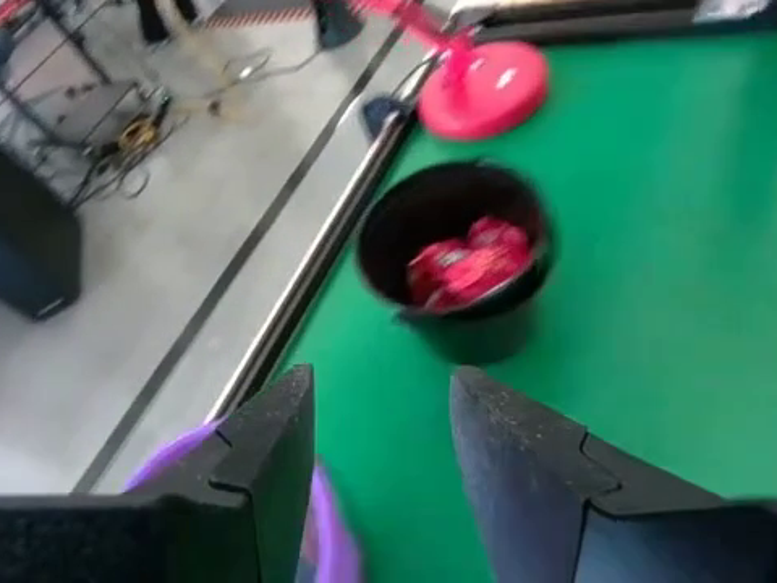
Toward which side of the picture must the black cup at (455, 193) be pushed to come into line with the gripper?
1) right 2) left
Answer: 2)
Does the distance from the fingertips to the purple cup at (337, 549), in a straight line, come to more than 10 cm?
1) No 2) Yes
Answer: 2)
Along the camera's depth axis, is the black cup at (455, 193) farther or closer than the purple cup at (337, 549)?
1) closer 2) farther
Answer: 2)
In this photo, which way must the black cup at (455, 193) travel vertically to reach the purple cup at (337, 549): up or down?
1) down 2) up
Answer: 1)
